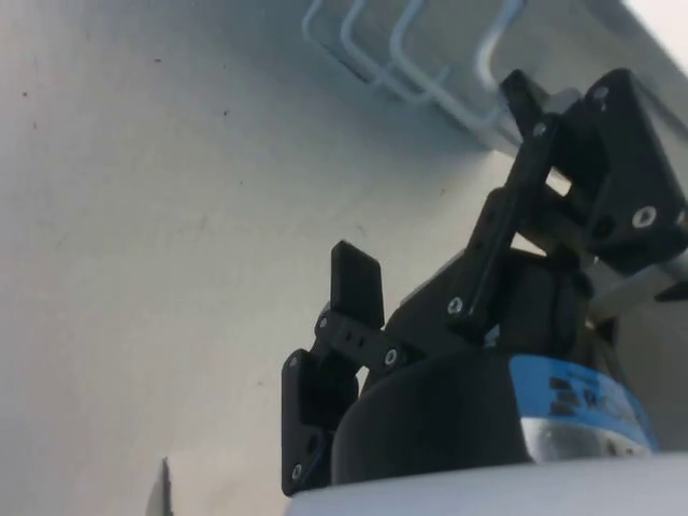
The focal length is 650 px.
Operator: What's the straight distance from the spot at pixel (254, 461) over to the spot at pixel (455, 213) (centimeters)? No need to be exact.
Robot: Around 29 cm, point to point.
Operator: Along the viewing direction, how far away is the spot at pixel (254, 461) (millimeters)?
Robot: It's about 608 mm away.
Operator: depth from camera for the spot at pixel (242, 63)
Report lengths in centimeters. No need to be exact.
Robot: Roughly 47 cm from the viewpoint.
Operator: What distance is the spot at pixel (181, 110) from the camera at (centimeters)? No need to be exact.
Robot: I'd say 47 cm.
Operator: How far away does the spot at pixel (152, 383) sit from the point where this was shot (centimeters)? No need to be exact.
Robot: 55 cm, roughly.
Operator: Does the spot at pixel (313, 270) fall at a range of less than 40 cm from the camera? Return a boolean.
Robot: False
